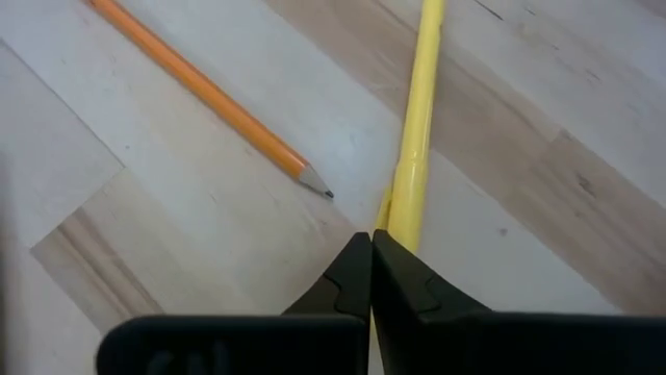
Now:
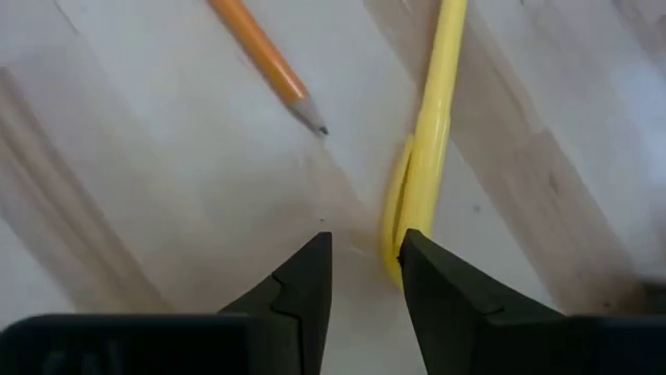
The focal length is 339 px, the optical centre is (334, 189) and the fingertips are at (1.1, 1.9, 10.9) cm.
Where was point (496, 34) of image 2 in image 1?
[481, 61]
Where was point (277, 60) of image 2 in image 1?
[279, 146]
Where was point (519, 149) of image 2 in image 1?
[536, 160]
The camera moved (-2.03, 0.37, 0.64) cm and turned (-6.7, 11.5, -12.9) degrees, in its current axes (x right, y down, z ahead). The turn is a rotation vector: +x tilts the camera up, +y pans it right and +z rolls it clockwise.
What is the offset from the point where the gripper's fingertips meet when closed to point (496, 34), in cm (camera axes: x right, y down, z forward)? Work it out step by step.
Match in image 1: (481, 61)
Lens distortion: small
Corrected for the turn = (481, 61) rotated by (6.7, -11.5, 12.9) degrees = (439, 53)
Parallax in x = 439 - 496 = -57 px
Pixels from centre = 439 - 334 = 105 px
Depth = (focal length * move right - pixels from centre * move ahead) / parallax = (339 * (-2.03) - 105 * 0.64) / (-57) = (-688.17 - 67.2) / (-57) = -755.37 / (-57) = 13.3 cm
Right of the camera = (x - centre x) * depth / focal length = (496 - 334) * 13.3 / 339 = 6.4 cm
Down from the camera = (y - centre y) * depth / focal length = (34 - 189) * 13.3 / 339 = -6.1 cm
From the fingertips = (right, down, depth) - fingertips = (6.4, -6.1, 13.3) - (1.1, 1.9, 10.9) = (5.3, -8.0, 2.4) cm
Between the fingers? no
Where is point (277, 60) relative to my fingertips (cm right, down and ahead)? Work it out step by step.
Match in image 1: (279, 146)
Lens distortion: small
Corrected for the turn = (279, 146) rotated by (6.7, -11.5, 12.9) degrees = (221, 81)
Parallax in x = 221 - 277 = -56 px
Pixels from centre = 221 - 334 = -113 px
Depth = (focal length * move right - pixels from centre * move ahead) / parallax = (339 * (-2.03) - (-113) * 0.64) / (-56) = (-688.17 - (-72.32)) / (-56) = -615.85 / (-56) = 11.0 cm
Right of the camera = (x - centre x) * depth / focal length = (277 - 334) * 11.0 / 339 = -1.8 cm
Down from the camera = (y - centre y) * depth / focal length = (60 - 189) * 11.0 / 339 = -4.2 cm
From the fingertips = (right, down, depth) - fingertips = (-1.8, -4.2, 11.0) - (1.1, 1.9, 10.9) = (-2.9, -6.1, 0.1) cm
Between the fingers? no
